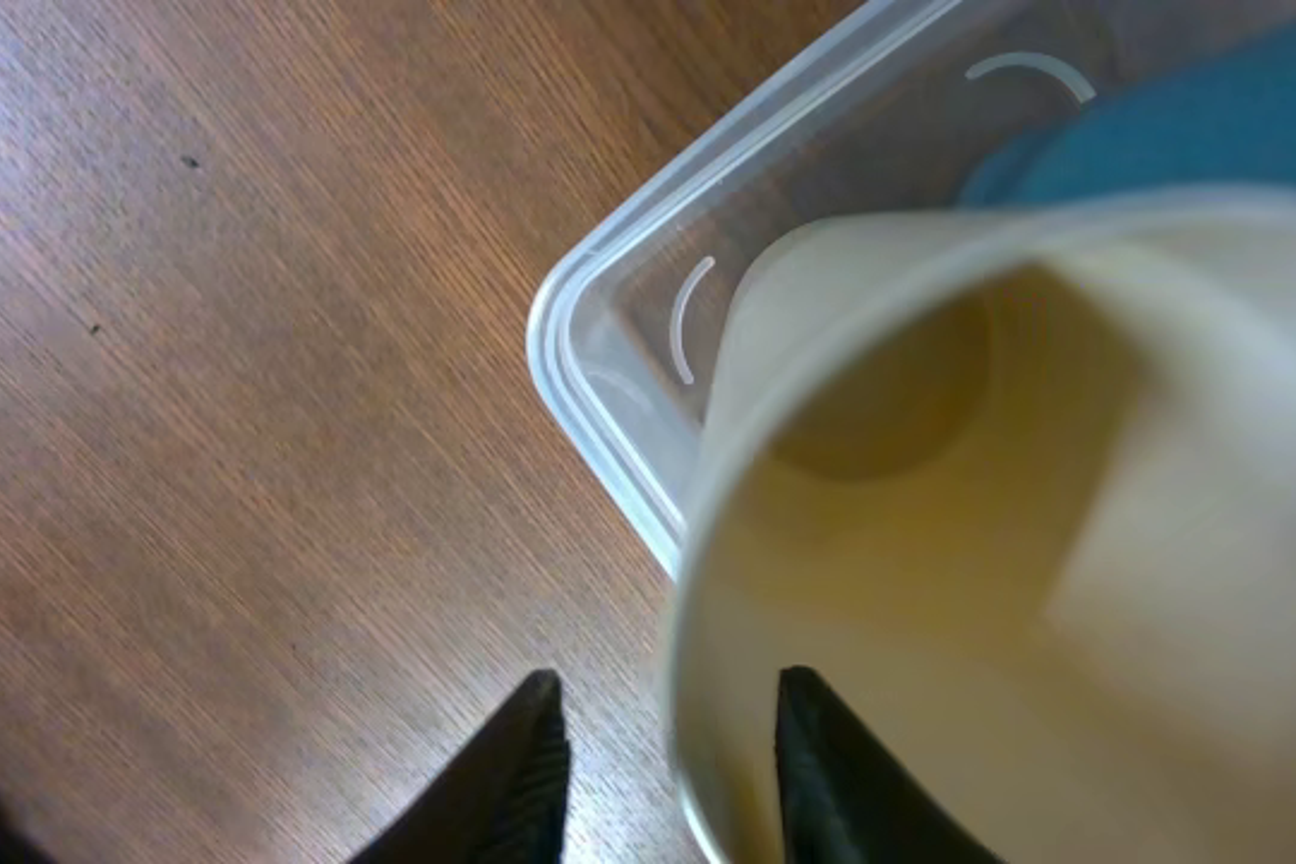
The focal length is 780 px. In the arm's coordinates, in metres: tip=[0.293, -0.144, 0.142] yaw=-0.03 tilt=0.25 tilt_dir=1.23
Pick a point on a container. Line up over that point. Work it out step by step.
Container: pixel (860, 135)
Where the gripper would land: (638, 435)
Gap right in the picture ≈ 0.065 m
Gap up in the picture ≈ 0.091 m
Picture right, in the arm's axes = (cos(yaw), sin(yaw)) = (cos(-0.03), sin(-0.03)) = (1.000, -0.030)
Picture up, in the arm's axes = (-sin(yaw), cos(yaw)) = (0.030, 1.000)
Move = gap right × picture right + gap up × picture up = 0.065 × (1.000, -0.030) + 0.091 × (0.030, 1.000) = (0.068, 0.089) m
Goal = tip + move = (0.293, -0.144) + (0.068, 0.089) = (0.361, -0.055) m
Length of the move = √(0.068² + 0.089²) = 0.112 m
Lined up before the move (within 0.02 m)? 0.112 ≥ 0.02, so no
